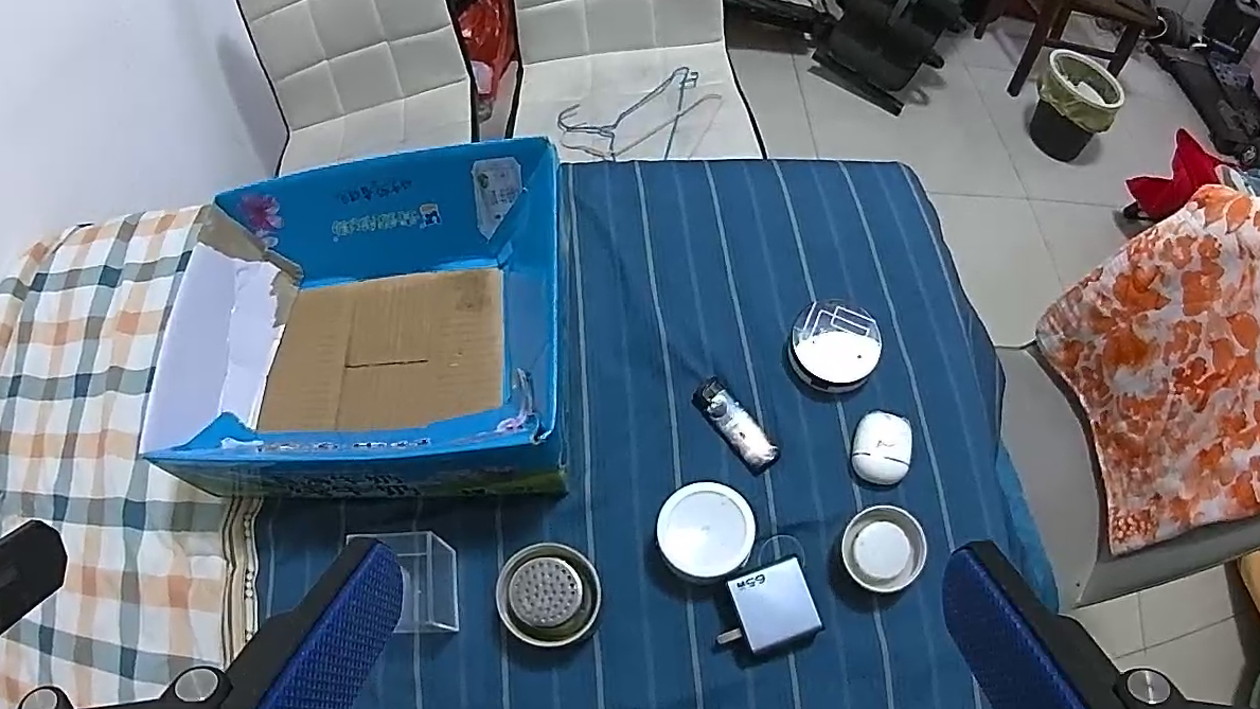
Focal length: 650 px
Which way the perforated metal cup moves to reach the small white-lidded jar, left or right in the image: right.
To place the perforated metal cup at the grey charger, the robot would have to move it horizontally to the right in the image.
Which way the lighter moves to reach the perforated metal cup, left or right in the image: left.
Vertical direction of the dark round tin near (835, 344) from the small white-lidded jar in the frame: up
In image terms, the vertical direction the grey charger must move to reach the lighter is up.
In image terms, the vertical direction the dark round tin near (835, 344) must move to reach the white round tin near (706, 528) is down.
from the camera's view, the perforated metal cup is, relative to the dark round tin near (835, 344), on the left.
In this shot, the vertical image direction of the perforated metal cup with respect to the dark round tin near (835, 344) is down.
